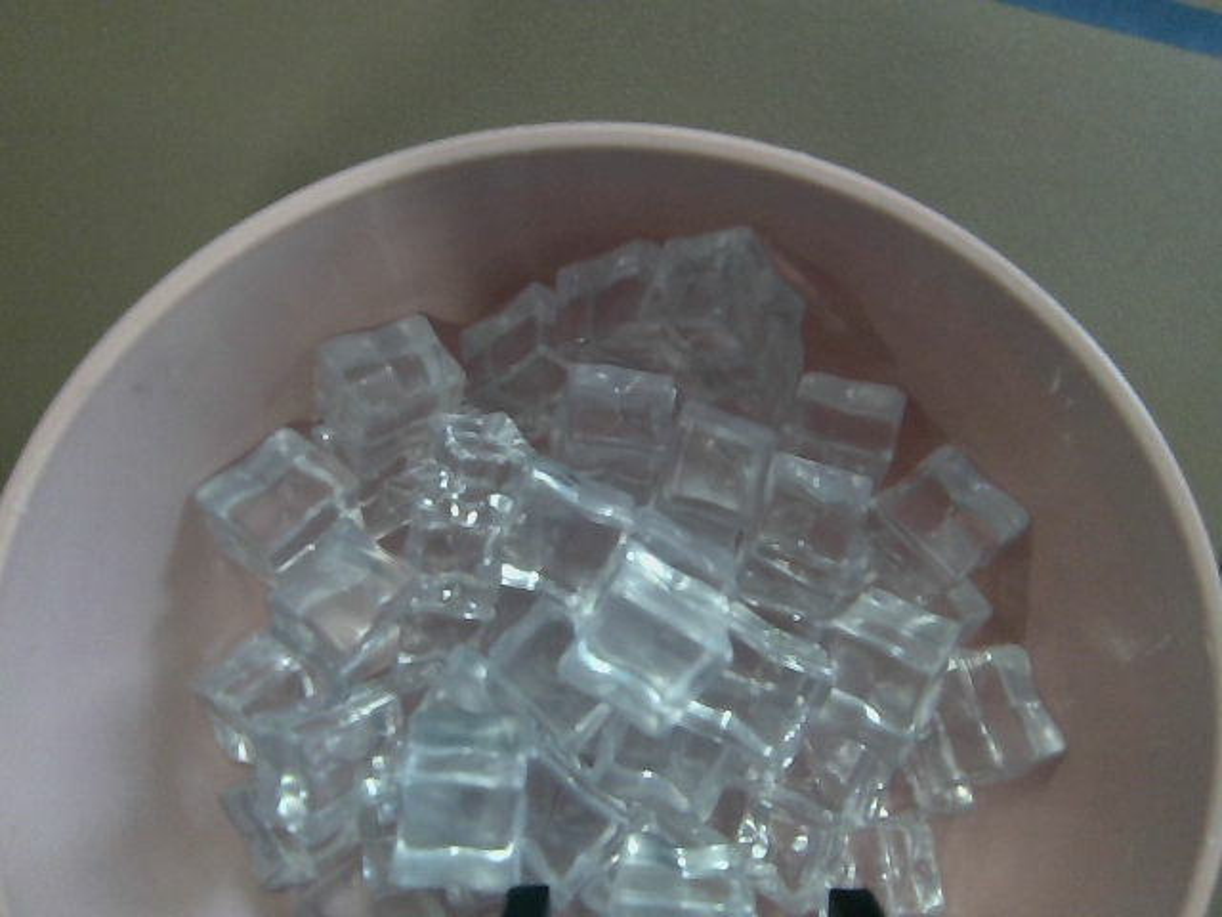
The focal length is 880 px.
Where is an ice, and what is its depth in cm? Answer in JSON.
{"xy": [273, 501], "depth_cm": 17.9}
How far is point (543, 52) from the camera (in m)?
0.216
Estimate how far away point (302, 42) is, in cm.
21.4
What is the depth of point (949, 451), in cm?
17.9
